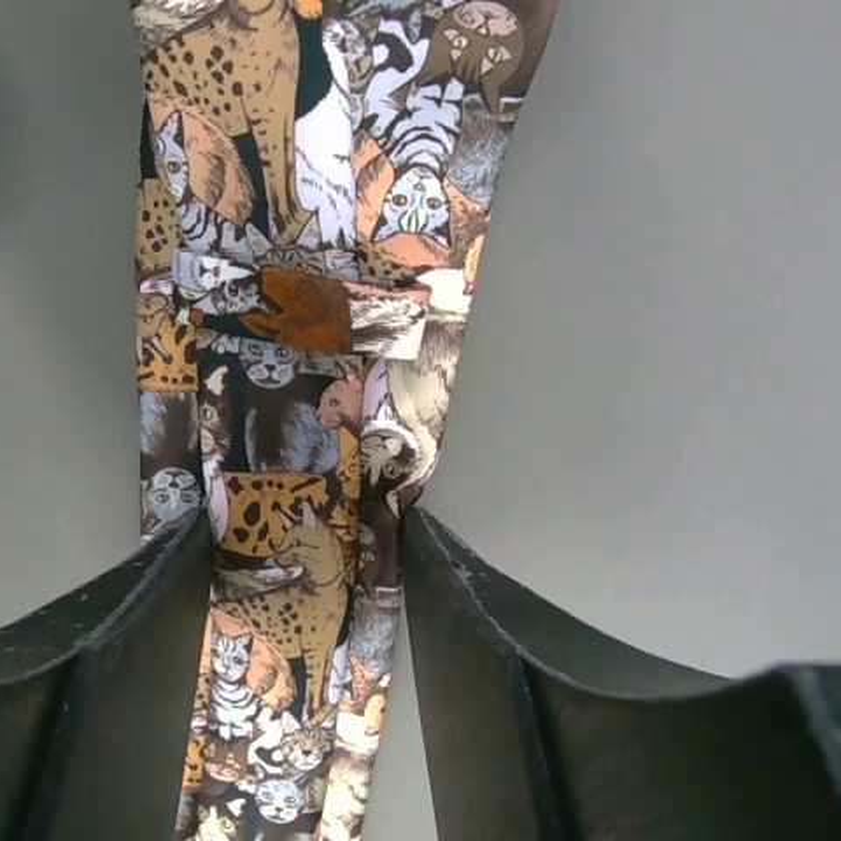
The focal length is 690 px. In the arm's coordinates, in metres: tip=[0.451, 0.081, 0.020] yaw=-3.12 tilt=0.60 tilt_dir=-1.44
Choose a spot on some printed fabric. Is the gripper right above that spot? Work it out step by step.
Printed fabric: pixel (328, 139)
Spot straight below the gripper: (305, 519)
Error right in the image ~ 0.005 m
Error up in the image ~ 0.074 m
Image right, in the arm's axes = (cos(yaw), sin(yaw)) = (cos(-3.12), sin(-3.12)) = (-1.000, -0.022)
Image up, in the arm's axes = (-sin(yaw), cos(yaw)) = (0.022, -1.000)
Move = error right * image right + error up * image up = 0.005 * (-1.000, -0.022) + 0.074 * (0.022, -1.000) = (-0.003, -0.074) m
New position = tip + move = (0.451, 0.081) + (-0.003, -0.074) = (0.448, 0.007) m
Distance to move = sqrt((-0.003)**2 + (-0.074)**2) = 0.074 m
Lined up (within 0.02 m)? 0.074 >= 0.02, so no
